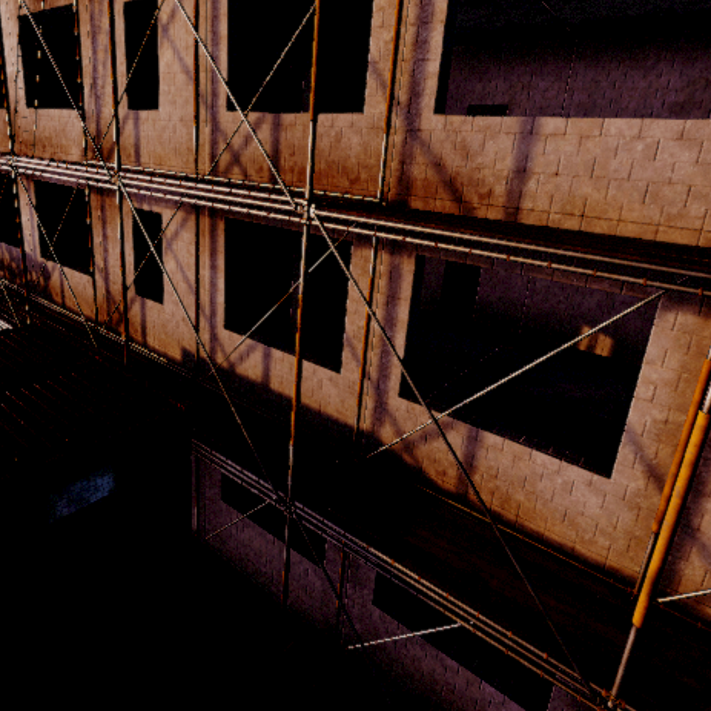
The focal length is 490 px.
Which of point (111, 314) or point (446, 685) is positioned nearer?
point (446, 685)

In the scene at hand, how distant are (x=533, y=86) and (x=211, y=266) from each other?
31.6 feet

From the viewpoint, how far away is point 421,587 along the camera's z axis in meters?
5.92

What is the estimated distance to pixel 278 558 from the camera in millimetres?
10375

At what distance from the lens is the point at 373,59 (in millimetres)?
6306

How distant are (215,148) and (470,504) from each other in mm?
7269

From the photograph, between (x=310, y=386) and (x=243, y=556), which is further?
(x=243, y=556)

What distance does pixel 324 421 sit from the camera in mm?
8621

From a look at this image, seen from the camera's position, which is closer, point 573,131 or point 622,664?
point 622,664

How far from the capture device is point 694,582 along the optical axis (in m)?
5.88

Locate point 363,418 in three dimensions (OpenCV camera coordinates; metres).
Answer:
(0.11, 0.97, 8.09)

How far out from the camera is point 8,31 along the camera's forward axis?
11.8 meters

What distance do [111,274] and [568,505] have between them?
10721mm

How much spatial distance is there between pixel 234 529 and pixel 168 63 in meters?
9.59

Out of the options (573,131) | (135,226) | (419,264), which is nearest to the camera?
(573,131)

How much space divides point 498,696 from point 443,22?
9.46 meters

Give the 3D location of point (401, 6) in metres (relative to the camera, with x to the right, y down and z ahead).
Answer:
(0.57, -4.31, 5.67)

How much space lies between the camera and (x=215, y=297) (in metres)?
9.50

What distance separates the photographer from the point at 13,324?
11.9 meters

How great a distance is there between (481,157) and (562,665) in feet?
17.9

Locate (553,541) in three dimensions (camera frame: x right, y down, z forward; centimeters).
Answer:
(255, 236, 674)

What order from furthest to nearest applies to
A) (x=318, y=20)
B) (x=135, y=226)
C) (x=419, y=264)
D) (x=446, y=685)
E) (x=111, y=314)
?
(x=111, y=314) → (x=135, y=226) → (x=446, y=685) → (x=419, y=264) → (x=318, y=20)

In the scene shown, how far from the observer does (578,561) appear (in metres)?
6.62
